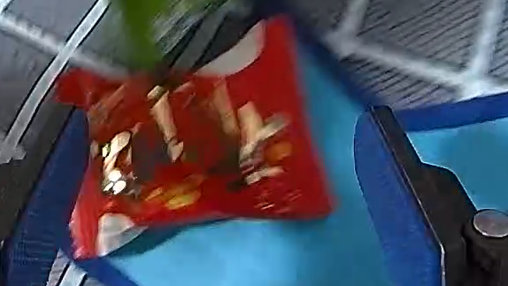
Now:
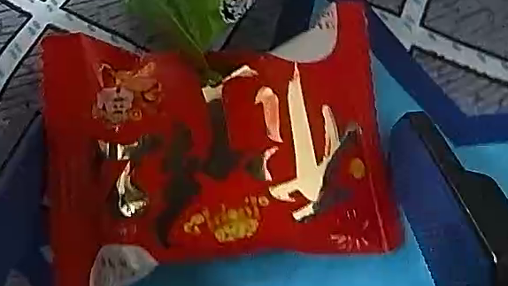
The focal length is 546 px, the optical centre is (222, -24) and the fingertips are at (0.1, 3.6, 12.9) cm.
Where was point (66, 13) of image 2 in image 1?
[82, 49]
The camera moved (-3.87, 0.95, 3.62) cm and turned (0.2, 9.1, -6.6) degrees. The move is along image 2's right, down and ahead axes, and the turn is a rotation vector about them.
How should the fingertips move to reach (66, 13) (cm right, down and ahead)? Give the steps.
In image 1: (82, 49)
Lens distortion: small
With the camera's turn undone = (82, 49) rotated by (-0.2, -9.1, 6.6) degrees = (-23, 32)
Disparity in x = -23 − 66 = -89 px
Pixels from centre = -23 − 222 = -245 px
Depth = (focal length × move right − pixels from centre × move ahead) ÷ disparity = (546 × (-3.87) − (-245) × 3.62) ÷ (-89) = (-2113.02 − (-886.9)) ÷ (-89) = -1226.12 ÷ (-89) = 13.8 cm
Right of the camera = (x − centre x) × depth ÷ focal length = (66 − 222) × 13.8 ÷ 546 = -3.9 cm
Down from the camera = (y − centre y) × depth ÷ focal length = (13 − (-24)) × 13.8 ÷ 546 = 0.9 cm
From the fingertips = (right, down, depth) − fingertips = (-3.9, 0.9, 13.8) − (0.1, 3.6, 12.9) = (-4.0, -2.7, 0.9) cm
Between the fingers? no
